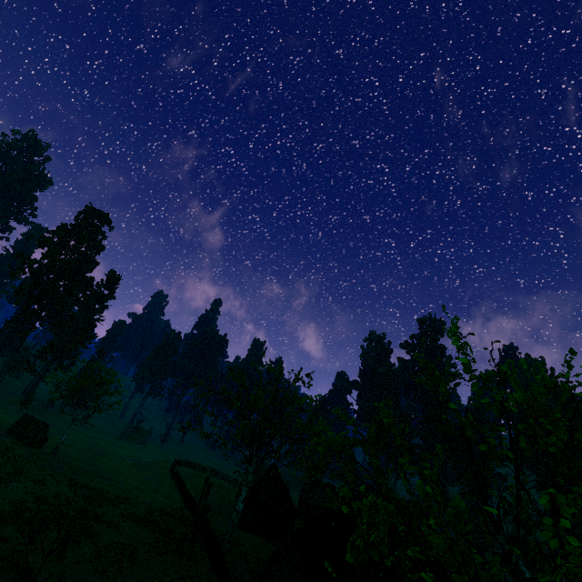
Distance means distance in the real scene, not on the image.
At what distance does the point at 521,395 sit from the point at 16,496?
32.1m

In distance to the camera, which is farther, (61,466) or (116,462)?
(116,462)

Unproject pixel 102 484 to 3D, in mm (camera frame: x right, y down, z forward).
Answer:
(-19899, 20378, 30688)

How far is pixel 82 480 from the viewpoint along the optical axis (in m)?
29.3

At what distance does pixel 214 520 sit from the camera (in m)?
37.5

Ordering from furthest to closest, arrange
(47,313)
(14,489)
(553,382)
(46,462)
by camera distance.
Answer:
(47,313) > (46,462) > (14,489) > (553,382)

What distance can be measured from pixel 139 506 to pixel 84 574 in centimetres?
1214

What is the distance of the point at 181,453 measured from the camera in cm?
7681

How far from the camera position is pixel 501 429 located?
5.90 metres

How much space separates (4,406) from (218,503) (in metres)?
39.6

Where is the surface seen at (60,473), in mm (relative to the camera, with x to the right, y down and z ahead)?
(-22652, 17916, 28594)

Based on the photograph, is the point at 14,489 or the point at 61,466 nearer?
the point at 14,489

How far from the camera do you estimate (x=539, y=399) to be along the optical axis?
537cm

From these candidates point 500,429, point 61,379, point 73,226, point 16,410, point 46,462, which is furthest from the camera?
point 73,226

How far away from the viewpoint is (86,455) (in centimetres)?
4378

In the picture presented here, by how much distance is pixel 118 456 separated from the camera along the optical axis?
161 ft

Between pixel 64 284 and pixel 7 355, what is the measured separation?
130ft

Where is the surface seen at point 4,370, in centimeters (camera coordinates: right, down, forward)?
(-4899, 1359, 4969)

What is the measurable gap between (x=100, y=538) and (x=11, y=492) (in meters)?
7.75

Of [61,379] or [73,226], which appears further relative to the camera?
[73,226]

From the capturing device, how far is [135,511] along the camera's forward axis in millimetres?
27172

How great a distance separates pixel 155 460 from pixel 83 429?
26115mm

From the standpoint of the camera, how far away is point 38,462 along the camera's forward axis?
28.0 metres
